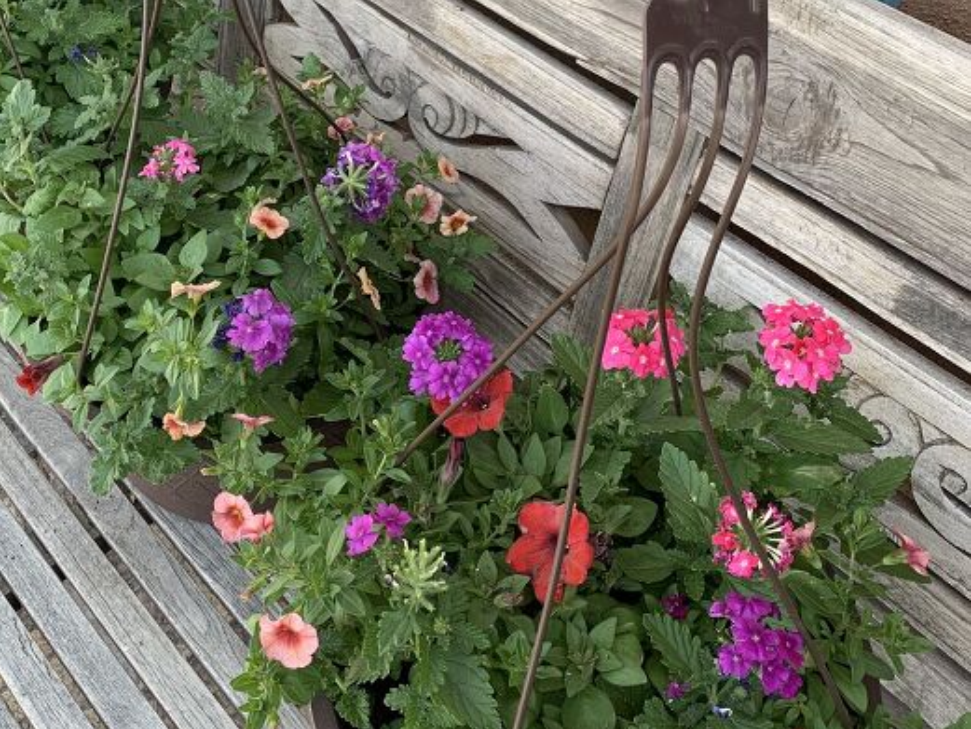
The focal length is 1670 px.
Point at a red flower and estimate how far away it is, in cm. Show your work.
Pixel: (545, 547)
Endpoints: (537, 500), (560, 599)
Apparent span = sqrt((560 - 537)^2 + (599 - 500)^2) = 102 px
True span ≈ 5.3 cm
Distance from the camera = focal length * true span / apparent span = 1670 * 5.3 / 102 = 86.8 cm
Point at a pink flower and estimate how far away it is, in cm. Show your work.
Pixel: (802, 343)
Endpoints: (770, 302), (828, 379)
Apparent span = sqrt((828 - 770)^2 + (379 - 302)^2) = 96 px
True span ≈ 4.9 cm
Distance from the camera = focal length * true span / apparent span = 1670 * 4.9 / 96 = 85.2 cm
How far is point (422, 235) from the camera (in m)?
1.074
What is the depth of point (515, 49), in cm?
109.2
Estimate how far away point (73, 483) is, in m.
1.123
